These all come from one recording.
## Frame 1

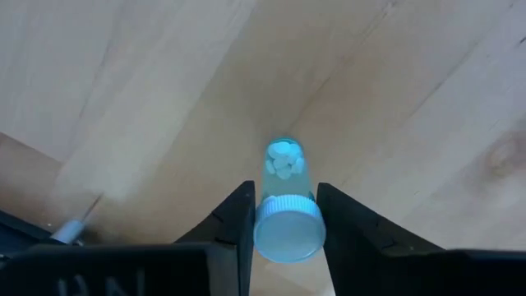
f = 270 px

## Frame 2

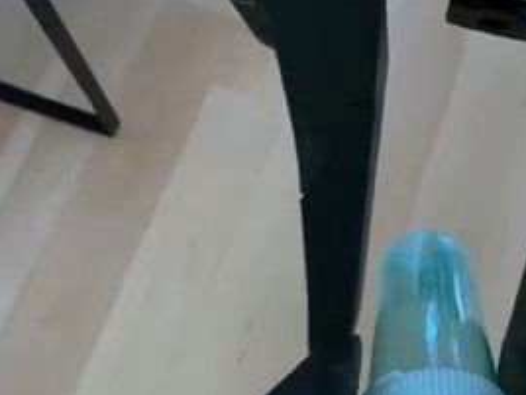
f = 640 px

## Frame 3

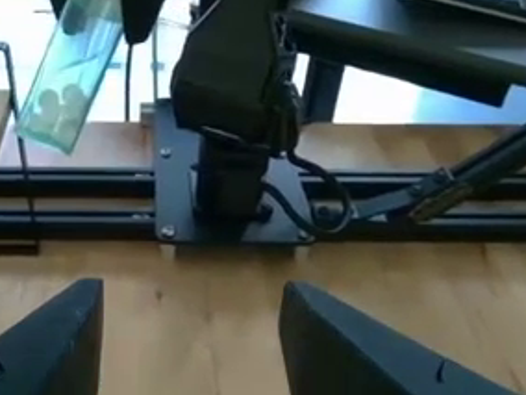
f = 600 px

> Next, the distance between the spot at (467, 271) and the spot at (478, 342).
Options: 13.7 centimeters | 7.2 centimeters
7.2 centimeters
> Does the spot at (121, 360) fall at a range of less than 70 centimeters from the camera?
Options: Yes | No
Yes
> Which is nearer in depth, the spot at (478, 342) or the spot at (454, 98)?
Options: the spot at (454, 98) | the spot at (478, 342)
the spot at (478, 342)
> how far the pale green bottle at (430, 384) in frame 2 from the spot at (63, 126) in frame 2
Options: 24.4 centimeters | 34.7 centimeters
34.7 centimeters
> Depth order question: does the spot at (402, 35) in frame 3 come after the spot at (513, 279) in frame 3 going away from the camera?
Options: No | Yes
Yes
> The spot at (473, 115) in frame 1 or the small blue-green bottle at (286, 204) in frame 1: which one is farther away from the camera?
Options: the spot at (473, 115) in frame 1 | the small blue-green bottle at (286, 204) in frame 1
the spot at (473, 115) in frame 1
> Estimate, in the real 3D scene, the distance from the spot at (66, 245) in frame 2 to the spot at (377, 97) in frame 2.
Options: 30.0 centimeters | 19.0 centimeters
30.0 centimeters
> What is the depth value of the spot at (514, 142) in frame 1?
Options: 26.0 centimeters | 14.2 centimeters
14.2 centimeters
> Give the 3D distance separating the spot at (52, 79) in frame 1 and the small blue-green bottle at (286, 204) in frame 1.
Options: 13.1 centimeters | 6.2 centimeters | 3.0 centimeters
13.1 centimeters
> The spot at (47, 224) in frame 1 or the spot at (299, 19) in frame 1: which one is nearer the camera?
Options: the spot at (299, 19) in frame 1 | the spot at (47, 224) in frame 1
the spot at (299, 19) in frame 1
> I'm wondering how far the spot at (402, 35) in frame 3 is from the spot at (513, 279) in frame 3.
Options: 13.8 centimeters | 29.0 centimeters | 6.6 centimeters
29.0 centimeters
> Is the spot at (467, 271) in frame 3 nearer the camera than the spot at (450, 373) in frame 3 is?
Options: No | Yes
No
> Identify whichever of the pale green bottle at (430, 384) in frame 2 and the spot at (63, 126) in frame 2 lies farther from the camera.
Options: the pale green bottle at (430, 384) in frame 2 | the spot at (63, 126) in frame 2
the spot at (63, 126) in frame 2
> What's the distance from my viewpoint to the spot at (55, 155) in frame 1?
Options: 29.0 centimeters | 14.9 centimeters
14.9 centimeters
